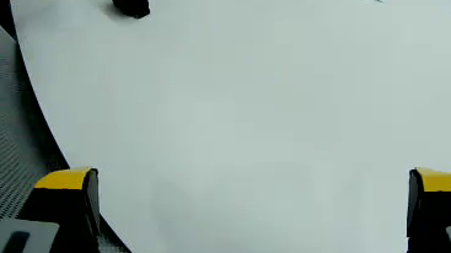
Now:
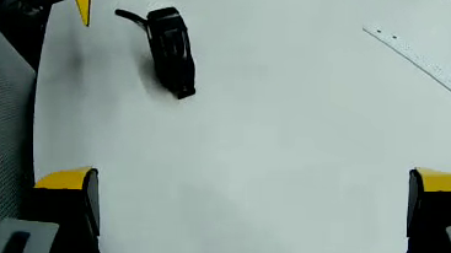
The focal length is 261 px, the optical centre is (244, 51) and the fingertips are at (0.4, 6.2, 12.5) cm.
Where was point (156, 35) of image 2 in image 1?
out of view
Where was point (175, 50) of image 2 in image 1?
out of view
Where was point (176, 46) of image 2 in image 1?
out of view
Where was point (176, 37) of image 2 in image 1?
out of view
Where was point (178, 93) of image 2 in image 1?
[136, 15]
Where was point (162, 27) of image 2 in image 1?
out of view
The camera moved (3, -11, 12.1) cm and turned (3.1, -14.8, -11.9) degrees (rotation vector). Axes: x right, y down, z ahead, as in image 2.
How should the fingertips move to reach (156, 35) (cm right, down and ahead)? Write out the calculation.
Same point in image 1: out of view, so can't triangulate
Depth by eye: about 30.6 cm
Right of the camera: about -10.7 cm
Down from the camera: about -2.0 cm
Offset = (right, down, depth) - fingertips = (-10.7, -2.0, 30.6) - (0.4, 6.2, 12.5) = (-11.1, -8.2, 18.1) cm
Between the fingers? no
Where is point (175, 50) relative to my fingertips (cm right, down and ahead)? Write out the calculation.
Same point in image 1: out of view, so can't triangulate
Depth by eye: about 30.6 cm
Right of the camera: about -8.3 cm
Down from the camera: about -0.1 cm
Offset = (right, down, depth) - fingertips = (-8.3, -0.1, 30.6) - (0.4, 6.2, 12.5) = (-8.7, -6.3, 18.1) cm
Between the fingers? no
